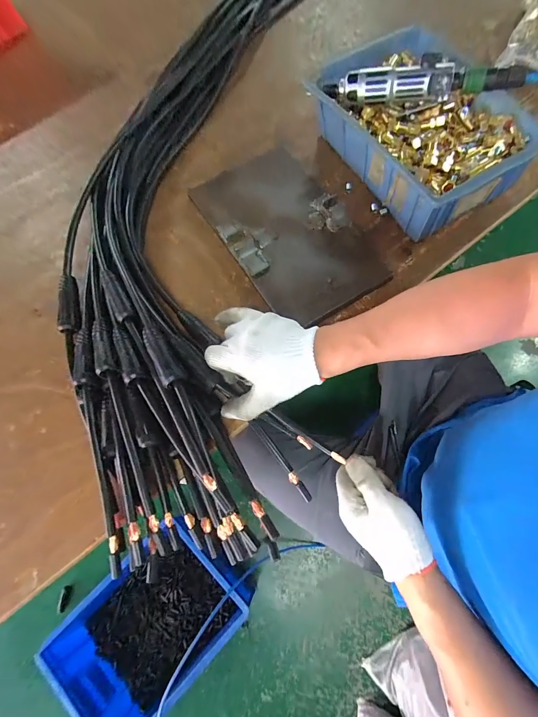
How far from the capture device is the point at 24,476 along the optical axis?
41.4 cm

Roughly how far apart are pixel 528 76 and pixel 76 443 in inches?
29.20

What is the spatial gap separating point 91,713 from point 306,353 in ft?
3.72

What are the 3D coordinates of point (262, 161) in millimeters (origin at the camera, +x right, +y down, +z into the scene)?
(-3, -318, 529)

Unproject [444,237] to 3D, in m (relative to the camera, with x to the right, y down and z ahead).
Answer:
(0.271, -0.183, 0.450)

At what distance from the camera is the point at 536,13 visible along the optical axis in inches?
20.58

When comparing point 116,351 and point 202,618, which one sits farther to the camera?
point 202,618

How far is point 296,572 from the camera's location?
982 millimetres

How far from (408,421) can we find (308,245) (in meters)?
0.36

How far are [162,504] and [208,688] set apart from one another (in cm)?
99.0

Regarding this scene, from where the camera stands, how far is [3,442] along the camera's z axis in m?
0.43

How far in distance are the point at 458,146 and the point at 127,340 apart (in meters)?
0.52

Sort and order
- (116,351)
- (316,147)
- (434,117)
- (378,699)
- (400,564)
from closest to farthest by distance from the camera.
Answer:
(400,564)
(116,351)
(434,117)
(316,147)
(378,699)

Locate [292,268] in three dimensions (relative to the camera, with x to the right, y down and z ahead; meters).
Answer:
(0.039, -0.126, 0.444)

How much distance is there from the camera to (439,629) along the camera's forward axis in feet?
0.85

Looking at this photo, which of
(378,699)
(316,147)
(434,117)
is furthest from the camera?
(378,699)

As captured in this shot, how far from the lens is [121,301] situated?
415mm

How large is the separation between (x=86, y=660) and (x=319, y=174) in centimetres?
136.4

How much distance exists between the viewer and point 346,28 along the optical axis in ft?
2.02

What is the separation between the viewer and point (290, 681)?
87.8cm

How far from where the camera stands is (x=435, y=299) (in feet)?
1.07

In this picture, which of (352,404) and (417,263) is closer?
(417,263)
